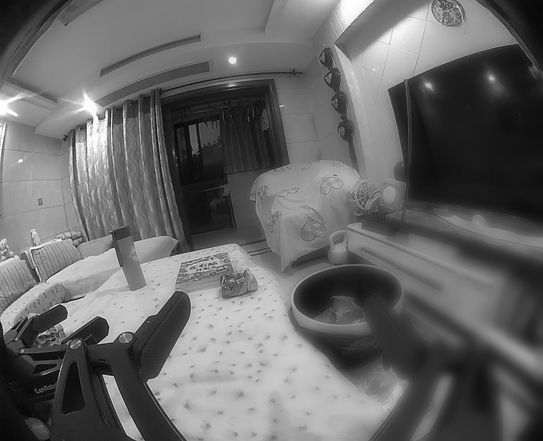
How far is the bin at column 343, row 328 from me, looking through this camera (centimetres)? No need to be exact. about 25 cm
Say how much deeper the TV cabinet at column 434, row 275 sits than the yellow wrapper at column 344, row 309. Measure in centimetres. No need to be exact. about 37 cm
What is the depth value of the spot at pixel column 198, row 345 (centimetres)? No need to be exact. about 29 cm
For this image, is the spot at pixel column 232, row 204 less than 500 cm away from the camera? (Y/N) Y
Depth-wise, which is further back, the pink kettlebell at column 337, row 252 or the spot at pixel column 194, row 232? the spot at pixel column 194, row 232
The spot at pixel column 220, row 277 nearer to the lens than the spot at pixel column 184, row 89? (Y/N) Y
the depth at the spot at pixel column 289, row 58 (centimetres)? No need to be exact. about 187 cm
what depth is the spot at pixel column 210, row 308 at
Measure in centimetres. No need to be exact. about 41 cm
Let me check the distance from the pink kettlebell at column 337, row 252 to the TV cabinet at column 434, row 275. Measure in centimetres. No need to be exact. about 91 cm
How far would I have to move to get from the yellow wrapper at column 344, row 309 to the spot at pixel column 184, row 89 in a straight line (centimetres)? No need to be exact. about 289 cm
